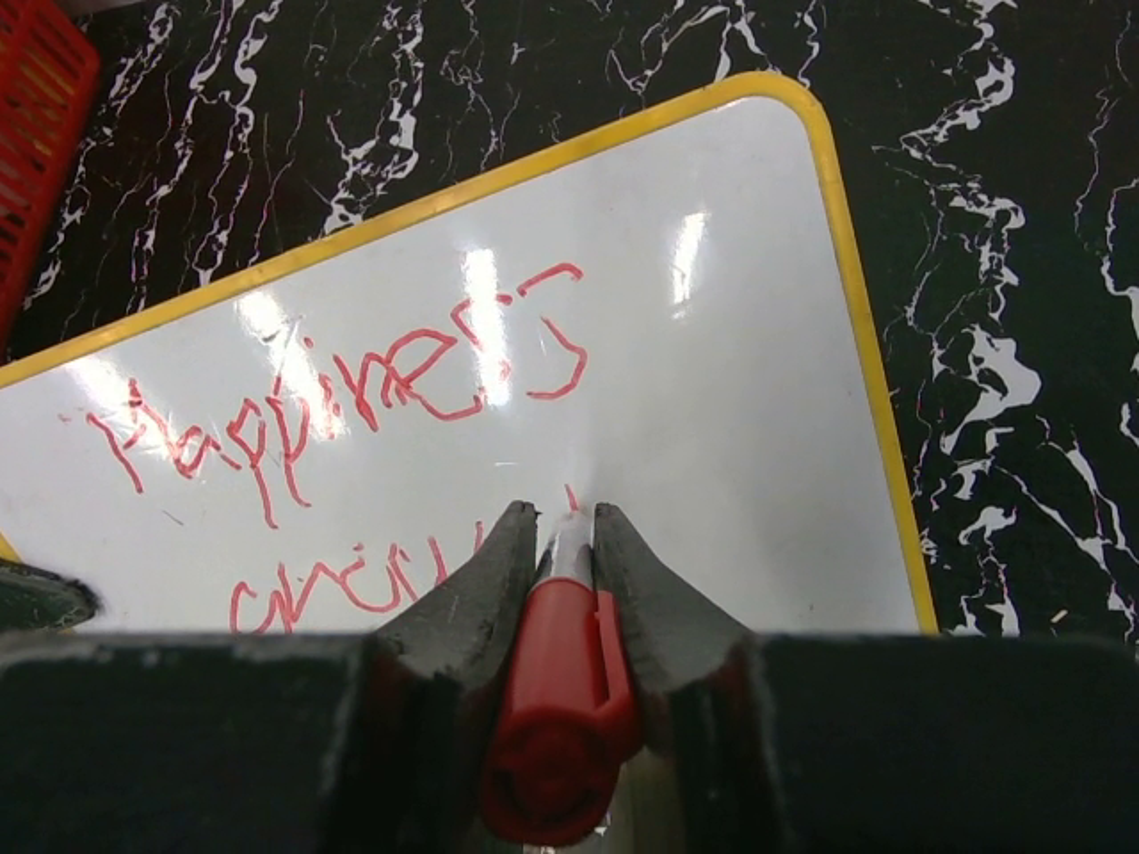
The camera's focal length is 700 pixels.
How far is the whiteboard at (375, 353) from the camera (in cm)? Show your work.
True size ≈ 25.2 cm
Endpoints: (45, 353), (876, 353)
Apparent size = 876 - 45 = 831 px
Distance from the camera = focal length * true size / apparent size = 700 * 25.2 / 831 = 21.2 cm
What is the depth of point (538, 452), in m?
0.219
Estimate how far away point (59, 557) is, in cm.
24.2
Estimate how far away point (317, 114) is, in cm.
46.4
